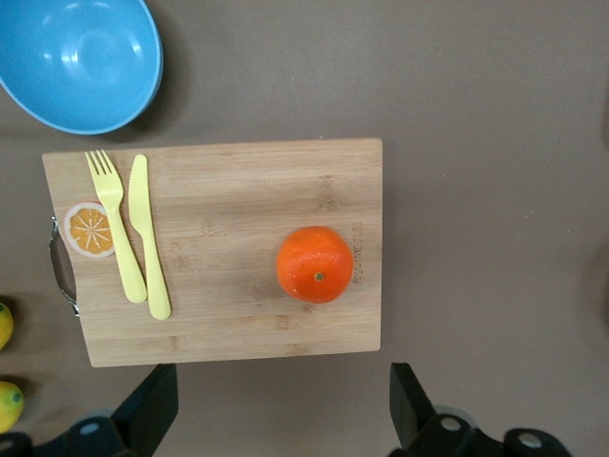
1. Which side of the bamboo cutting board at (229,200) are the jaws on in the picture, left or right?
right
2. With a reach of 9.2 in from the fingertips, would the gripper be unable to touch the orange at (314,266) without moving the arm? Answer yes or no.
no
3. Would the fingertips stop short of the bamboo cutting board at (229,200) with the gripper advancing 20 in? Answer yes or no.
no
